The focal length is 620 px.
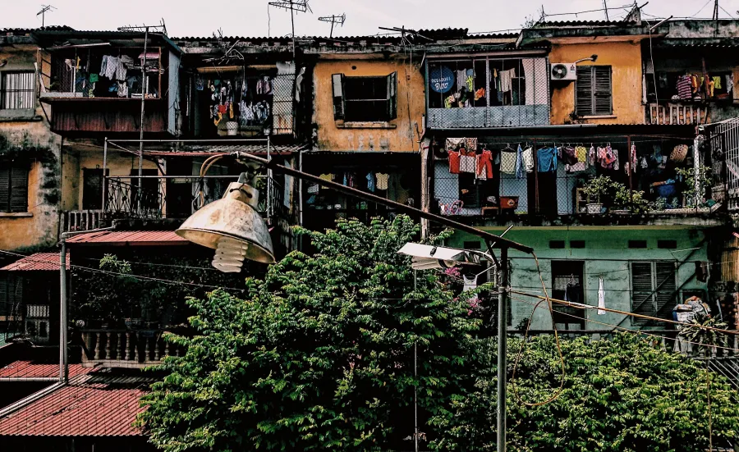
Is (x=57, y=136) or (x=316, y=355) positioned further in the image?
(x=57, y=136)

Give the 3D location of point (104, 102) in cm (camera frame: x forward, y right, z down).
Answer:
(1984, -842, -394)

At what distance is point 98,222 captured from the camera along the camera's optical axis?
19828 millimetres

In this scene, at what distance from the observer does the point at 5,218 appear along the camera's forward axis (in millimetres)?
21188

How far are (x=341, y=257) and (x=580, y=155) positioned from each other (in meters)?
9.02

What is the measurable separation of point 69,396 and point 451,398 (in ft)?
30.4

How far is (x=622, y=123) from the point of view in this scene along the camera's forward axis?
792 inches

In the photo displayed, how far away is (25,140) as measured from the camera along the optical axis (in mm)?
21281

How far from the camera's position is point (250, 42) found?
68.8 ft

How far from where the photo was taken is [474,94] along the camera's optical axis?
65.9 ft

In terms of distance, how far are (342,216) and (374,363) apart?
29.5 feet

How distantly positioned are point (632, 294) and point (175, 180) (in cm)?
1508

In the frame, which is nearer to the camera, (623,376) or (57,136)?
(623,376)

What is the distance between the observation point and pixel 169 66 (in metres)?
20.0

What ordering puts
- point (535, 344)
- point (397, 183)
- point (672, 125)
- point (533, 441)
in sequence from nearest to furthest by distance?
point (533, 441)
point (535, 344)
point (672, 125)
point (397, 183)

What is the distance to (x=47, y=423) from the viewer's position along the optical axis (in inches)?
535

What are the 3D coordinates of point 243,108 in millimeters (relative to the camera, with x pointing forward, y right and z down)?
(20766, -4196, -3909)

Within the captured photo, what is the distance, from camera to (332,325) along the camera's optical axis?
1220cm

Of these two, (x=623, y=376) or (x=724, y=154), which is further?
(x=724, y=154)

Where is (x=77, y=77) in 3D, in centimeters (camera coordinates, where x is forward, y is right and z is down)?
(2009, -940, -479)

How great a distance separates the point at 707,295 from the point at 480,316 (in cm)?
723

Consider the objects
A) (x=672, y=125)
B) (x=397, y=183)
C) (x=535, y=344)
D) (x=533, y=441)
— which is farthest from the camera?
(x=397, y=183)

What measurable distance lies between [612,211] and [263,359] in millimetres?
11734
